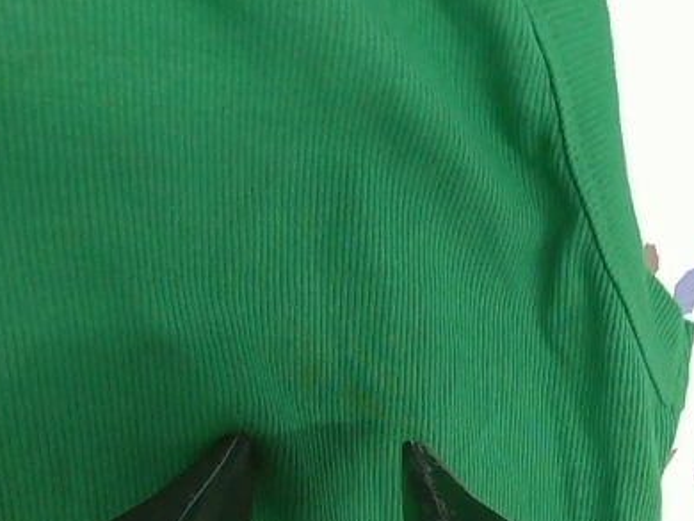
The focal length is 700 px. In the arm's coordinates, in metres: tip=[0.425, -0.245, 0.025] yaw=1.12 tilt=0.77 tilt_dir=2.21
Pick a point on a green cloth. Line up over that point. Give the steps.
Green cloth: at (146, 182)
Where the gripper would land: (316, 448)
Gap right in the picture ~ -0.034 m
Gap up in the picture ~ 0.056 m
Picture right, in the arm's axes = (cos(yaw), sin(yaw)) = (cos(1.12), sin(1.12)) = (0.436, 0.900)
Picture up, in the arm's axes = (-sin(yaw), cos(yaw)) = (-0.900, 0.436)
Move = gap right * picture right + gap up * picture up = -0.034 * (0.436, 0.900) + 0.056 * (-0.900, 0.436) = (-0.065, -0.006) m
Goal = tip + move = (0.425, -0.245) + (-0.065, -0.006) = (0.360, -0.251) m
Length of the move = sqrt((-0.065)**2 + (-0.006)**2) = 0.065 m
Lined up to begin with (within 0.02 m)? 0.065 >= 0.02, so no
